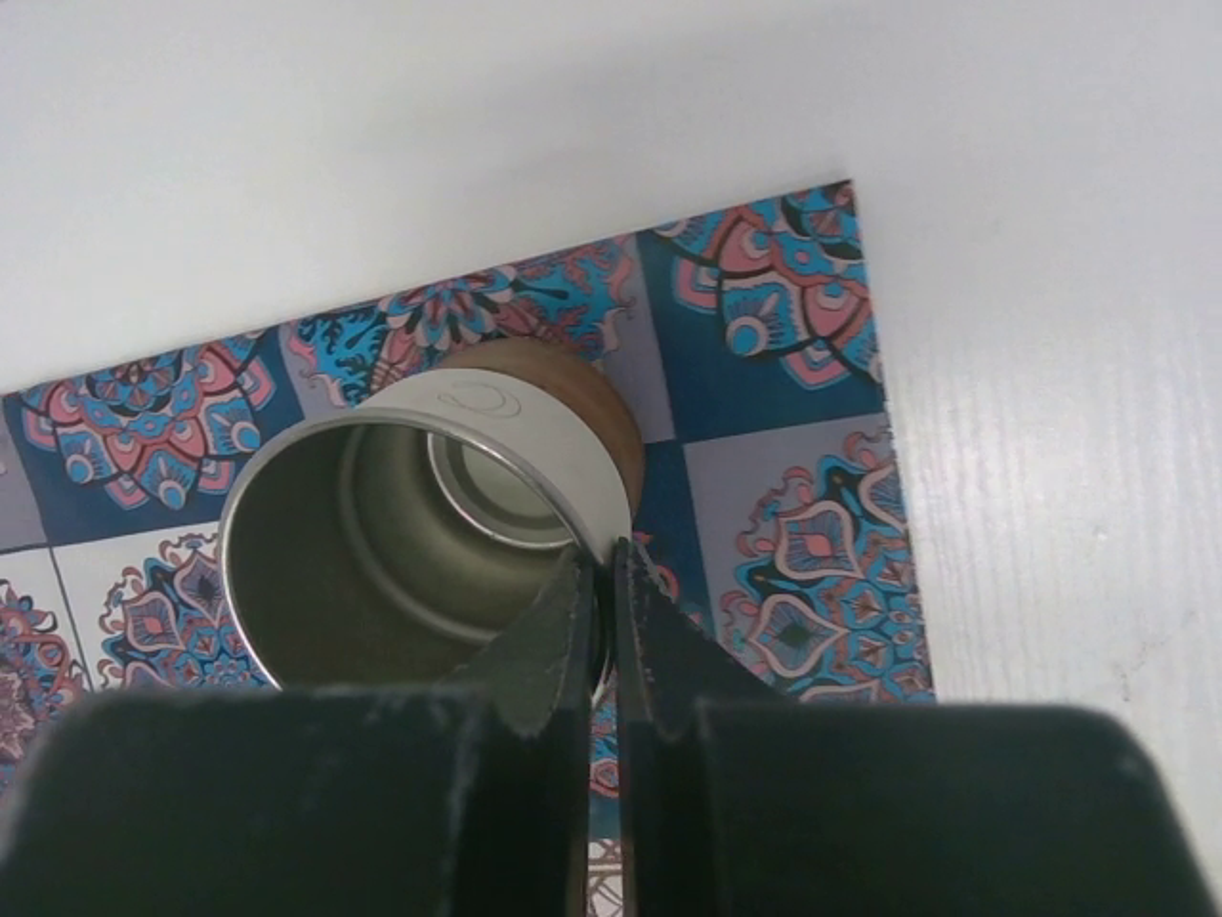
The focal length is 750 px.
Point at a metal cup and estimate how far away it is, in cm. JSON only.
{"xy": [396, 526], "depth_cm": 18.2}
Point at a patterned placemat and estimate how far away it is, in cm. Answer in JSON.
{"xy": [728, 319], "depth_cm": 19.9}
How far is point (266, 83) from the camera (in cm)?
21.7
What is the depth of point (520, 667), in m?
0.084
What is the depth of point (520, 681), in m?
0.080
